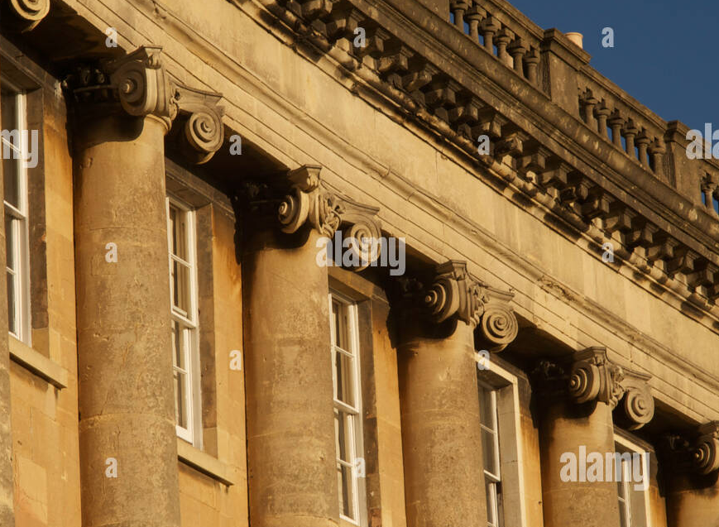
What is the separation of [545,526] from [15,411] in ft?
30.8

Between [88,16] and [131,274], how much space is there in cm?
227

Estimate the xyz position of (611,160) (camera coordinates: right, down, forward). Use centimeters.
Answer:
(290, -119, 2862)

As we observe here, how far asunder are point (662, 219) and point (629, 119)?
4.86ft

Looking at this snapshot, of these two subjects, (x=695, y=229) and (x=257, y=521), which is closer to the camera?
(x=257, y=521)

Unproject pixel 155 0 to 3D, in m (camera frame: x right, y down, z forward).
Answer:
(-1.84, -2.37, 22.39)

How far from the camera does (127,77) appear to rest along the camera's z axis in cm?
2149

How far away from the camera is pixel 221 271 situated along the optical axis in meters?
23.4

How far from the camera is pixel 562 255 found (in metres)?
28.3

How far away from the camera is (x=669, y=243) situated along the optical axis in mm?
29565

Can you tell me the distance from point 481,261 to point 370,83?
2623 millimetres

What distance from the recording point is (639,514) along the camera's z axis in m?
29.5

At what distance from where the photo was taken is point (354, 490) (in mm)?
24648

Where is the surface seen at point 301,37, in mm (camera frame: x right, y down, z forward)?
(-569, -2221, 24402)

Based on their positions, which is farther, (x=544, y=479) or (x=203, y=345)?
(x=544, y=479)

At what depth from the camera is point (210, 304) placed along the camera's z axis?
2300 cm

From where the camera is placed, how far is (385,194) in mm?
25416

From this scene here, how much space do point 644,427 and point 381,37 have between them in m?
7.12

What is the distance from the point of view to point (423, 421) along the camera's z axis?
25.4m

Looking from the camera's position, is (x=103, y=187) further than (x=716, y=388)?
No

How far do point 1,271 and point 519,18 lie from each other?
36.0 ft
